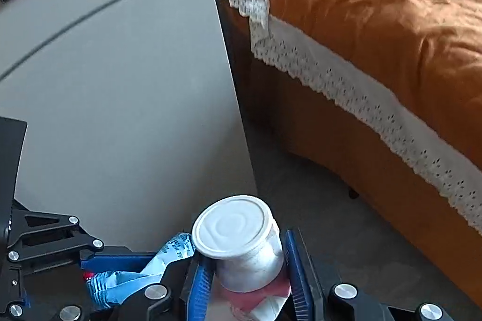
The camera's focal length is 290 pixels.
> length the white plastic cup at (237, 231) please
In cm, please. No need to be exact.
4 centimetres
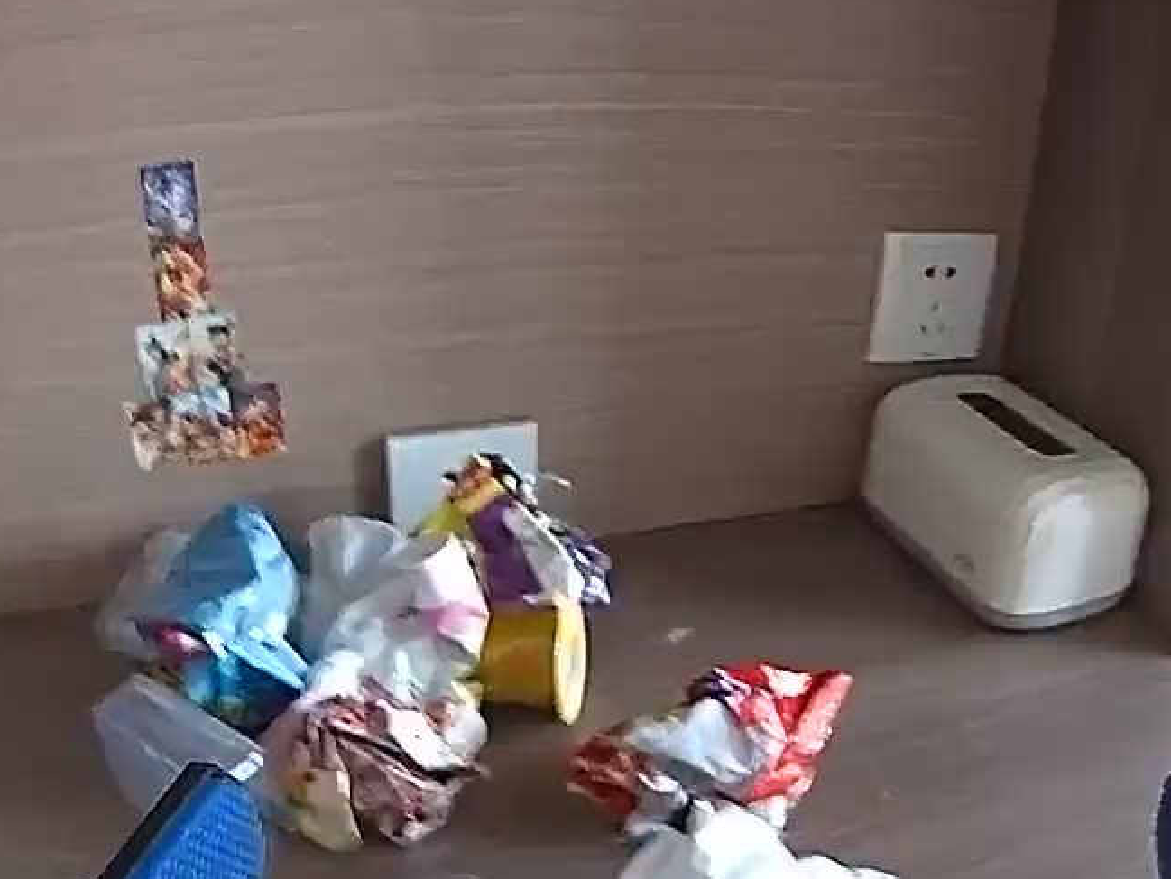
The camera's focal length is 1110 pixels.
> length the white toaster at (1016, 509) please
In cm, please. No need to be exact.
19 centimetres
